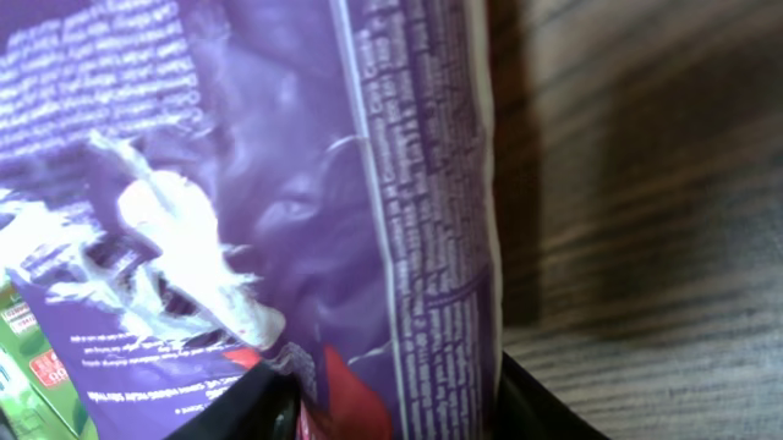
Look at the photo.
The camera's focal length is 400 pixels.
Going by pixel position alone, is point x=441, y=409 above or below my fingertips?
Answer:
In the photo, point x=441, y=409 is below the fingertips.
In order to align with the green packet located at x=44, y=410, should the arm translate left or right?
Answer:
Measured against the claw, the green packet located at x=44, y=410 lies left.
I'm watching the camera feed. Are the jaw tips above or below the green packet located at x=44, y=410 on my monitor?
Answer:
The jaw tips appear above the green packet located at x=44, y=410 in the photo.
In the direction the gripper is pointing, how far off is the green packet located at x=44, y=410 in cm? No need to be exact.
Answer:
Depth-wise, along the approach, the green packet located at x=44, y=410 lies in front of the fingers by 5 cm.
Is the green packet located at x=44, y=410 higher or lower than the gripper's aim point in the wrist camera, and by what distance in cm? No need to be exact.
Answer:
In the eye-in-hand camera, the up/down gap between the gripper's aim and the green packet located at x=44, y=410 is 8 cm down.
